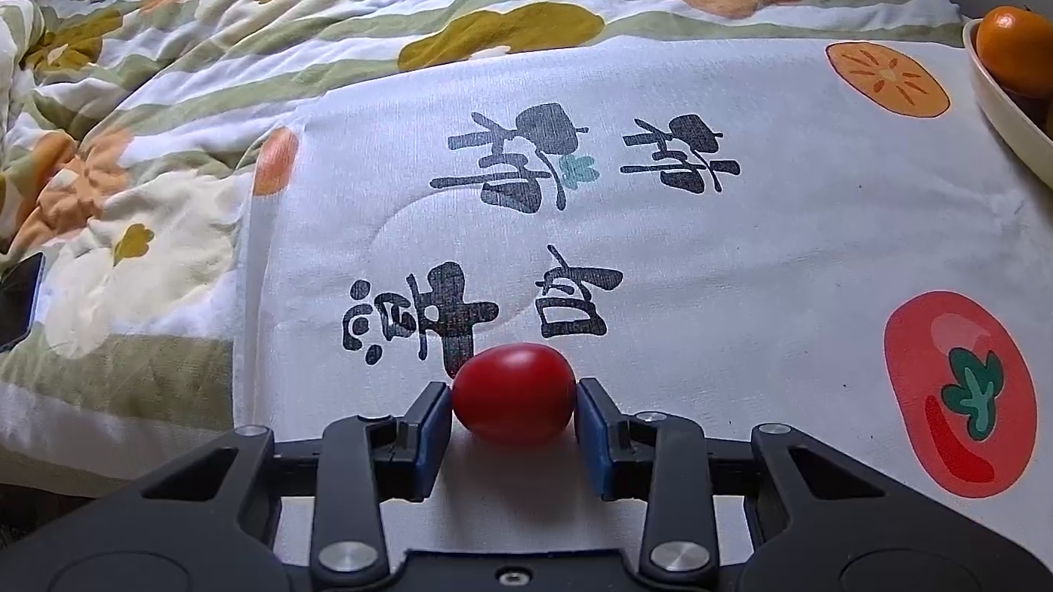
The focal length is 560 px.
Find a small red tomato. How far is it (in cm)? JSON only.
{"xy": [514, 394], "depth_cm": 13.9}
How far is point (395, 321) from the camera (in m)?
0.190
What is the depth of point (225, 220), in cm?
49.8
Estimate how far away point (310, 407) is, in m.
0.170
